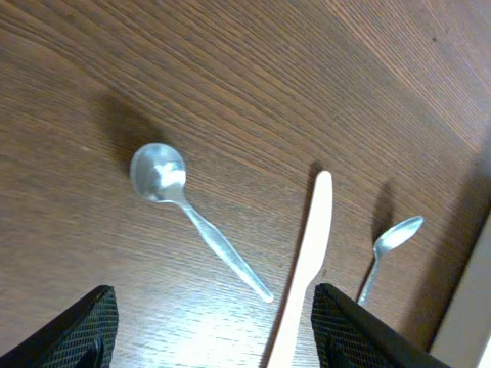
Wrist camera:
Vertically, in the gripper's view, how far is the metal spoon at (x=158, y=170) from the jaws' center line? Answer in a sentence. The tool-frame vertical offset from the gripper line to the metal spoon at (x=158, y=170) comes out to 1.1 centimetres up.
Which way, and how far, should the hand shift sideways to be centered on the metal spoon at (x=158, y=170)? Answer in a sentence. For the fingers to line up with the metal spoon at (x=158, y=170), the hand should shift 2.6 centimetres to the left.
Please estimate how far the metal spoon at (x=158, y=170) lies ahead of the gripper tips along its pointing axis. Answer in a sentence. In the gripper's forward direction, the gap from the tips to the metal spoon at (x=158, y=170) measures 7.0 centimetres.
